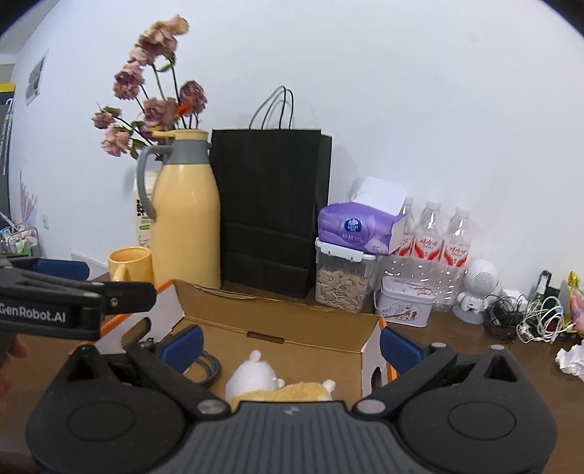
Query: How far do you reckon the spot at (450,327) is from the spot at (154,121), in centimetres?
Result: 71.6 centimeters
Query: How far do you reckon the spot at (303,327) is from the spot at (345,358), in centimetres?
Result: 7.7 centimeters
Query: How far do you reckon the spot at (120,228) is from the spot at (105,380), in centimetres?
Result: 98.7 centimeters
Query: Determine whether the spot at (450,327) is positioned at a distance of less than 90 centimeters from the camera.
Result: yes
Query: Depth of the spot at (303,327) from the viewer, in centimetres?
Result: 38.5 centimeters
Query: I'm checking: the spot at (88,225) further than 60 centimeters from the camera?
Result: yes
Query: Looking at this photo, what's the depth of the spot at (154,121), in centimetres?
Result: 43.2 centimeters
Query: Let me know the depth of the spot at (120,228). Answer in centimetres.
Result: 84.3 centimeters
